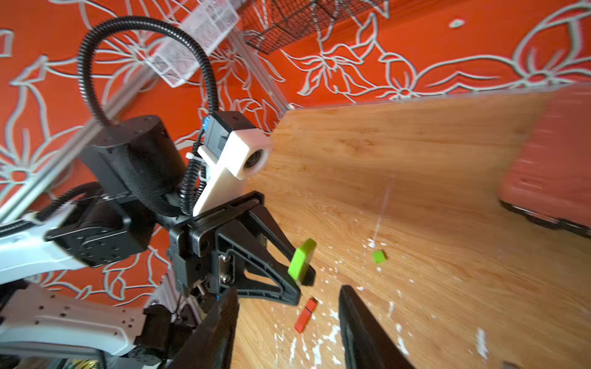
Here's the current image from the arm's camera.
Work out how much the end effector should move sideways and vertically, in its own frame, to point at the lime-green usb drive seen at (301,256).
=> Right by 0.9 cm and down by 4.1 cm.
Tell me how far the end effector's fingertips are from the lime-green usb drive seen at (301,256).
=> 7.7 cm.
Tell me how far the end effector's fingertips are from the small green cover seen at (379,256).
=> 32.2 cm.
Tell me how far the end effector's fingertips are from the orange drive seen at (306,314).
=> 34.0 cm.
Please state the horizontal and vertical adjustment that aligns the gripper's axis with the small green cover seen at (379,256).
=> Right by 15.7 cm and down by 18.8 cm.
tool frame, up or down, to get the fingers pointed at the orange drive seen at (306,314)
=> Down.
